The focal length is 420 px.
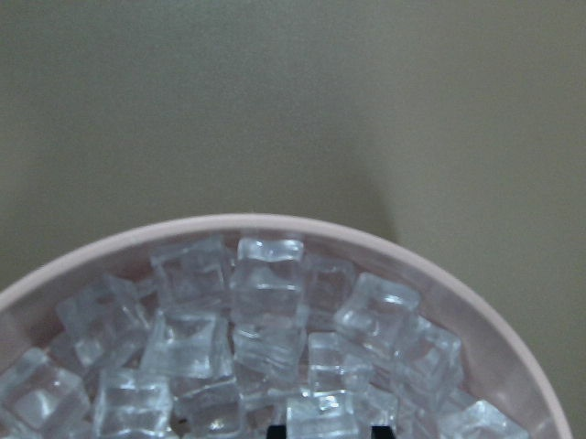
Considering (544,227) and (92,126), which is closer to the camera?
(92,126)

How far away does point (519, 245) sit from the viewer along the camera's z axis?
221mm

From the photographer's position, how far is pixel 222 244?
13.5 centimetres

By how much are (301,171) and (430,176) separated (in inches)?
2.57

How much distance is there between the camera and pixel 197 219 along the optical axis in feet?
0.66

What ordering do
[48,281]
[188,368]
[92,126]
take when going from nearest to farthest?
[48,281] < [188,368] < [92,126]

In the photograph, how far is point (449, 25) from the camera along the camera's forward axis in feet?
0.68

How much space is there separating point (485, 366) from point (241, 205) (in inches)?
4.83

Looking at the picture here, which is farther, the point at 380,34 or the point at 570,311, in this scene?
the point at 570,311

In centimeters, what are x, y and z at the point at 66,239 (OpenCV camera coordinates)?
(-10.6, 1.0, 19.7)

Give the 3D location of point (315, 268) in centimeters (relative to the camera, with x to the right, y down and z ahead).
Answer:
(0.7, 1.7, 14.6)

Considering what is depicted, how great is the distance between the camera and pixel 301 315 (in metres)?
0.15

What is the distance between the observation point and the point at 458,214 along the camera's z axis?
0.22 metres

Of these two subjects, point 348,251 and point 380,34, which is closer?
point 348,251

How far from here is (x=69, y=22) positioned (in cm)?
18.9

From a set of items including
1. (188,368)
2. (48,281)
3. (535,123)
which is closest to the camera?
(48,281)

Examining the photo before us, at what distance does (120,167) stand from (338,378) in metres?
0.13

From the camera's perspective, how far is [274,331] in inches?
5.72

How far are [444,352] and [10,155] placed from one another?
20.1 cm

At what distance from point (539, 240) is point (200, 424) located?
0.19m

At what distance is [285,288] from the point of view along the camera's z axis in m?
0.14

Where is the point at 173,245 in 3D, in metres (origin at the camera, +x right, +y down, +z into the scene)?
(-0.035, 0.008, 0.124)

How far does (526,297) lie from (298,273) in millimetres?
148
